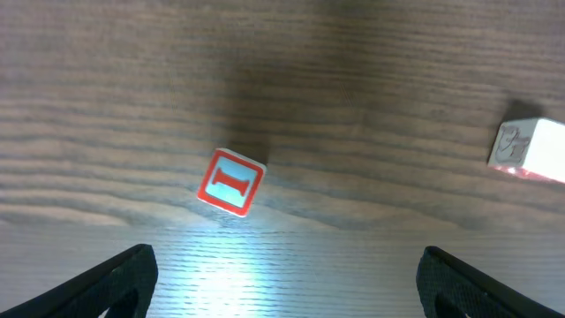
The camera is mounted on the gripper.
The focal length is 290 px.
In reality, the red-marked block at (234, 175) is 28mm wide.
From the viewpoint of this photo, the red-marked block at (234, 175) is 154mm away.
